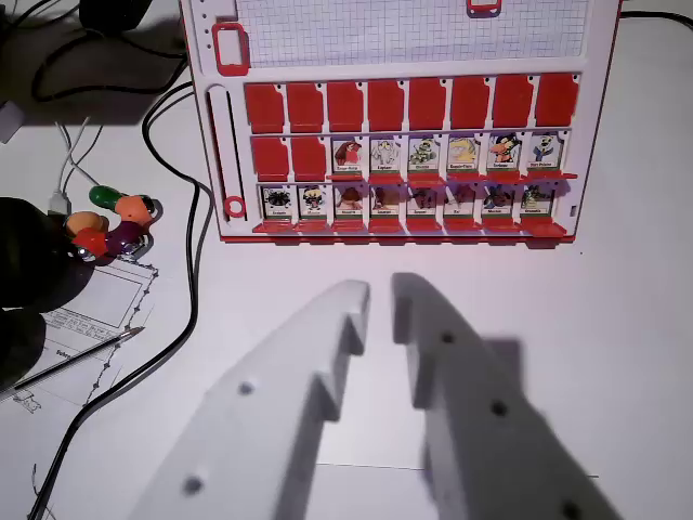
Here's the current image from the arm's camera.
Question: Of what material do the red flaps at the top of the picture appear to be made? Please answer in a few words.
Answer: Glossy red plastic

Question: Of the two, the board @ 401,141 and pixel 103,104, which is closest to the camera?
Answer: the board @ 401,141

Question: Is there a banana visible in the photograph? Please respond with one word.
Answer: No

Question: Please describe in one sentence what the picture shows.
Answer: The picture shows two pale gripper fingers above a white surface, facing a white and red game board with rows of flaps and small illustrated cards, with black cables, a pen, paper and a cluster of colourful rounded objects to the left.

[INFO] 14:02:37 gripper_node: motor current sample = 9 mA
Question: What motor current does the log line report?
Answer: The log line reports a motor current of 9 mA.

